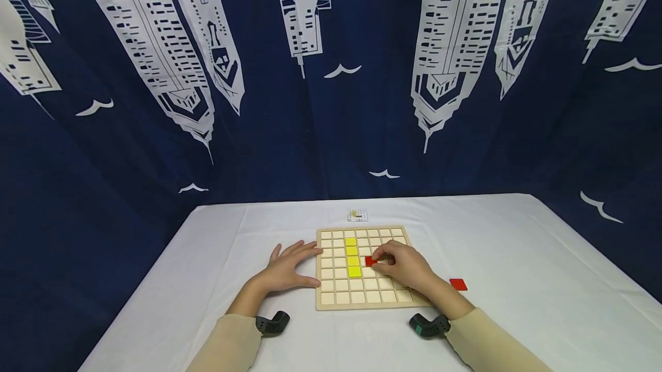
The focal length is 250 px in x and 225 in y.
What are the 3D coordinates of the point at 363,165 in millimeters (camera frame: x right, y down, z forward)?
(104, -62, 664)

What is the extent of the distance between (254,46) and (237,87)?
9.2 centimetres

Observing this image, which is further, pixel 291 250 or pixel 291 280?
pixel 291 250

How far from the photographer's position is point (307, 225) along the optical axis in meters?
0.662

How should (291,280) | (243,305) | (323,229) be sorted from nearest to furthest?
(243,305) < (291,280) < (323,229)

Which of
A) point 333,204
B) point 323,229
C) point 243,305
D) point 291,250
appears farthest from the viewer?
point 333,204

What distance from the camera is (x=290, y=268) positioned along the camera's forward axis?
0.498 meters

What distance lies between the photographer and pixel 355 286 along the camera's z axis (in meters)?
0.497

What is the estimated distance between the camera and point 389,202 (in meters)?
0.714

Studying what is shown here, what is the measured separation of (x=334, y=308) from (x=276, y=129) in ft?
1.447

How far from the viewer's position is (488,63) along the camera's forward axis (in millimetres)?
466

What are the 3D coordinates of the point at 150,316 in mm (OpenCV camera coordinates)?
(-331, 276, 470)

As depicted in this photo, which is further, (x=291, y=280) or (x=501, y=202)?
(x=501, y=202)

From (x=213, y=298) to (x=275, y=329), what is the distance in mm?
157

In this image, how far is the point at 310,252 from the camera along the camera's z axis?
21.95 inches

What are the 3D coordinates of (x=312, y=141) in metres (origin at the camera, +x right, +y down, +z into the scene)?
(-0.029, -0.124, 0.610)

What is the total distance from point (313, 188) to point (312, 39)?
40.1 cm

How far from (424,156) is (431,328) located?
16.71 inches

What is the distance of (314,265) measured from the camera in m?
0.548

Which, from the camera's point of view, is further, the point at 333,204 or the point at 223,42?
the point at 333,204

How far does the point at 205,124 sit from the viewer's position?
1.941ft

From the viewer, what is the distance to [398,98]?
55.0 cm

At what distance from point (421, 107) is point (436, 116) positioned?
0.040 meters
